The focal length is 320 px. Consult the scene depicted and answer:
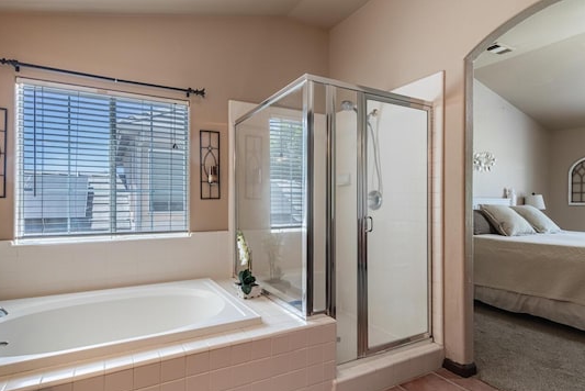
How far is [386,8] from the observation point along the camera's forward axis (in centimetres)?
265

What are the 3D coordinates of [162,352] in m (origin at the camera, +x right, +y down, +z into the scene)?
(-0.58, 0.70, 1.40)

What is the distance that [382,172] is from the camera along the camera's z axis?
2341mm

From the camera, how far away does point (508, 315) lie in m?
3.37

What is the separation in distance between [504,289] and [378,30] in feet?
9.27

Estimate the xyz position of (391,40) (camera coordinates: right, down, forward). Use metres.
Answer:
(0.77, -1.23, 2.62)

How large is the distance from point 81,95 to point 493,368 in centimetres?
340

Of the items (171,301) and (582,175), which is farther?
(582,175)

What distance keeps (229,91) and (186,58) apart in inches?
16.7

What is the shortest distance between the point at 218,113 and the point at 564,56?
13.9 ft

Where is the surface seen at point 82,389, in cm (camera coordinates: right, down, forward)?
(-82, 76, 119)

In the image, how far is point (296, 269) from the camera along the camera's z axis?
6.72ft

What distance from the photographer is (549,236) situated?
3.78 m

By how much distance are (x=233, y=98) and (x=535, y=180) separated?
587 cm

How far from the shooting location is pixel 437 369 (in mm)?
2189

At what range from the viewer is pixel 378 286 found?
2311 millimetres

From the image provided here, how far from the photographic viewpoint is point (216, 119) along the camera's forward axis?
2.66 metres

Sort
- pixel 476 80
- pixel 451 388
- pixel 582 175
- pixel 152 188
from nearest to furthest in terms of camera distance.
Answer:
pixel 451 388, pixel 152 188, pixel 476 80, pixel 582 175

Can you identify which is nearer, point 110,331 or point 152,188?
point 110,331

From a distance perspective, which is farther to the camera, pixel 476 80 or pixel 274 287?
pixel 476 80

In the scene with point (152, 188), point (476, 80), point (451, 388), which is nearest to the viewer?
point (451, 388)

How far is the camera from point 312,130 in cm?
192

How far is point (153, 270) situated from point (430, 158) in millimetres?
2188
